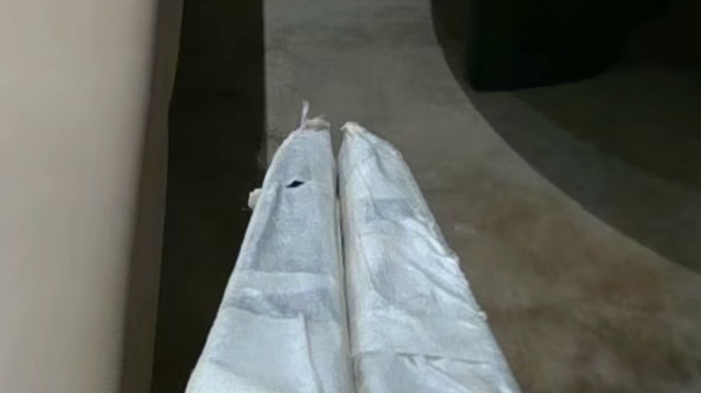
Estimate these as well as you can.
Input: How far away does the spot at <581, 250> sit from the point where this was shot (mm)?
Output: 1002
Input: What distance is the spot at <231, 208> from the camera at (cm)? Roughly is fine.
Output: 96
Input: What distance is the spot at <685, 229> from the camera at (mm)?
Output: 1042
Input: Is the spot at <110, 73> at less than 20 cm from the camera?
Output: No
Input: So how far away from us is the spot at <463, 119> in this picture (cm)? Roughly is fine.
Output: 113
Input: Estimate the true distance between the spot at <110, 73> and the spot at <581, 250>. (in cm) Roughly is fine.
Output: 71
